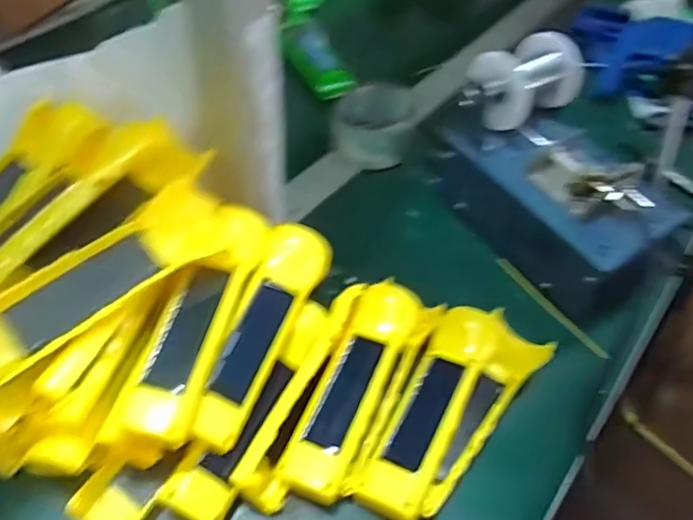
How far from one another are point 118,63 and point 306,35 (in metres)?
0.33

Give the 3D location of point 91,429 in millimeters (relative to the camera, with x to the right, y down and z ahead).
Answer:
(-154, 102, 346)

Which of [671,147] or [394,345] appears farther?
[671,147]

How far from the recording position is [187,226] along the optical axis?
37.6 centimetres

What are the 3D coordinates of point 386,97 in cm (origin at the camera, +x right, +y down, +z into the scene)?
(4.4, -17.6, 62.4)

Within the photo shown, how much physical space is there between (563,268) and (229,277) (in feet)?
0.90

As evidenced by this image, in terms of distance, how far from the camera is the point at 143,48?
1.389 feet

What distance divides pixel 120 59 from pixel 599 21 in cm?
63.3

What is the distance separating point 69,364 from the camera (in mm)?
335

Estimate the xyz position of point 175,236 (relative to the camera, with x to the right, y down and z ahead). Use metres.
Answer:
(-0.110, -0.015, 0.370)

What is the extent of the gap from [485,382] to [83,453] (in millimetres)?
280

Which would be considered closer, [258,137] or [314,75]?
[258,137]

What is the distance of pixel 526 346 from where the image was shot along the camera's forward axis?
1.456 feet

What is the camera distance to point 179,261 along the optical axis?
370mm

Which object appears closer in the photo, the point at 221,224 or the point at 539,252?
the point at 221,224

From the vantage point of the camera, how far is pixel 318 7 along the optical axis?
82.3 cm

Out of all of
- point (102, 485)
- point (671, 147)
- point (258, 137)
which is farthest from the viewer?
point (671, 147)

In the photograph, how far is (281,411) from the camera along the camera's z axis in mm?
384

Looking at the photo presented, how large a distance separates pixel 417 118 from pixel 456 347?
257 mm

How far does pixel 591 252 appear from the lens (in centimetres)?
45.5

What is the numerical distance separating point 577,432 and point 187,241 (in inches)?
12.22

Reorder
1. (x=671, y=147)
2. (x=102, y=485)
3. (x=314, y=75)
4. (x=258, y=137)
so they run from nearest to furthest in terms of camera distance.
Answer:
1. (x=102, y=485)
2. (x=258, y=137)
3. (x=671, y=147)
4. (x=314, y=75)

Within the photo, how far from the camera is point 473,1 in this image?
5.029 feet
